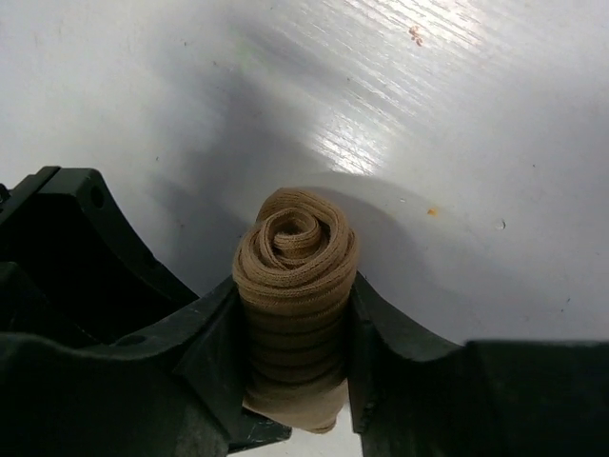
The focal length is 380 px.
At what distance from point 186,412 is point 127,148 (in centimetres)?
15.2

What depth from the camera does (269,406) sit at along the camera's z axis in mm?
122

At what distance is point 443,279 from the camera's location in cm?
13.3

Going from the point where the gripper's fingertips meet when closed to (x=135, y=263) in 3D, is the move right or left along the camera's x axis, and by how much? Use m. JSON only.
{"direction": "left", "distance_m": 0.060}

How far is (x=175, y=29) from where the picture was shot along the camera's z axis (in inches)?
5.84

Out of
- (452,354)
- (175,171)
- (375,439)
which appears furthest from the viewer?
(175,171)

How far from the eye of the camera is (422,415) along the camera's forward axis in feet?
0.154

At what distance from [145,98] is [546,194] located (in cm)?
16.3

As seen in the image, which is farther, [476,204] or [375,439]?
[476,204]

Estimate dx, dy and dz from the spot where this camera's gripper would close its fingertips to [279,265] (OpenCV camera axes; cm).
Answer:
(-0.5, -0.7, -3.4)

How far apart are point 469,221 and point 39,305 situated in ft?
0.420

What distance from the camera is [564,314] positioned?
0.119 meters

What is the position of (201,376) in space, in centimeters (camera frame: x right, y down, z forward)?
(-2.2, 3.0, 7.5)

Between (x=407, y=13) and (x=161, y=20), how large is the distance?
100 mm

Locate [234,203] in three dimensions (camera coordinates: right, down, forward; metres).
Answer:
(-0.034, -0.010, 0.164)

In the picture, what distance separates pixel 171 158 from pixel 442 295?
130 millimetres

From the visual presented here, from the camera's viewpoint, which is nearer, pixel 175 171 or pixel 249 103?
pixel 249 103

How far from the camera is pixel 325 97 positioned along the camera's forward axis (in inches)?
5.13

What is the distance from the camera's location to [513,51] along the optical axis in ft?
0.337

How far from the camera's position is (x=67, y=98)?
191mm

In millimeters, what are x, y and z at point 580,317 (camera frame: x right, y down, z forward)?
(85, 29, 117)

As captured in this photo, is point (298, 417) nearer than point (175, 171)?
Yes

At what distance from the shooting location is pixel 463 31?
0.106 meters

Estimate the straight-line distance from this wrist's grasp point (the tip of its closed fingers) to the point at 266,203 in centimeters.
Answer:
3.1

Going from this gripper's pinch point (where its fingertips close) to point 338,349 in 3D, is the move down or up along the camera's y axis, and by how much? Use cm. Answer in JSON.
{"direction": "down", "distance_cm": 2.1}

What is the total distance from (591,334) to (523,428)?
11.5 centimetres

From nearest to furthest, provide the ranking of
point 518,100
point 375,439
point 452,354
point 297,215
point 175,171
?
point 452,354 < point 375,439 < point 518,100 < point 297,215 < point 175,171
